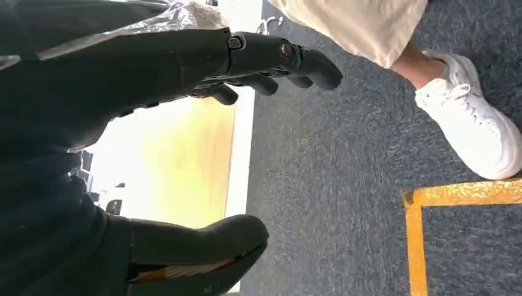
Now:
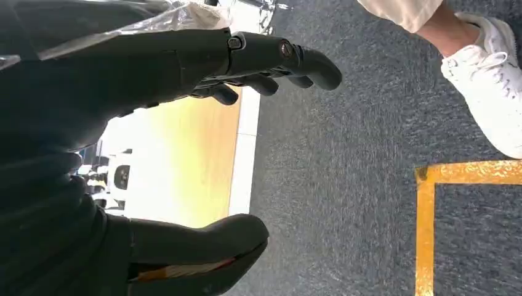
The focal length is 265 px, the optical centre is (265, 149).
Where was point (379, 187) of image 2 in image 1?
[369, 212]
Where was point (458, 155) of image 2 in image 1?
[440, 178]
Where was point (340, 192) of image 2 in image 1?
[333, 220]
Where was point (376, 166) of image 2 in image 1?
[365, 192]
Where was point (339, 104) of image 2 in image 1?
[327, 134]
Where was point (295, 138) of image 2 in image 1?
[286, 168]
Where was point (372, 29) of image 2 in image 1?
[354, 65]
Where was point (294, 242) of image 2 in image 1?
[289, 274]
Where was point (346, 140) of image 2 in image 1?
[335, 168]
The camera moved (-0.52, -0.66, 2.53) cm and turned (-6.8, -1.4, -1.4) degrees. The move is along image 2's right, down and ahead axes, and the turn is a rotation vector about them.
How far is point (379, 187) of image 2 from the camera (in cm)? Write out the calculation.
In image 1: (369, 212)
Lens distortion: small
Corrected for the turn = (369, 212) rotated by (6.8, 1.4, 1.4) degrees = (373, 183)
Parallax in x = 373 - 379 = -6 px, too small to triangulate
Estimated depth ≈ 73.8 cm
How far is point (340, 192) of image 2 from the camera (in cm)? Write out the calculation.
In image 1: (333, 220)
Lens distortion: small
Corrected for the turn = (333, 220) rotated by (6.8, 1.4, 1.4) degrees = (337, 189)
Parallax in x = 337 - 340 = -3 px, too small to triangulate
Estimated depth ≈ 87.8 cm
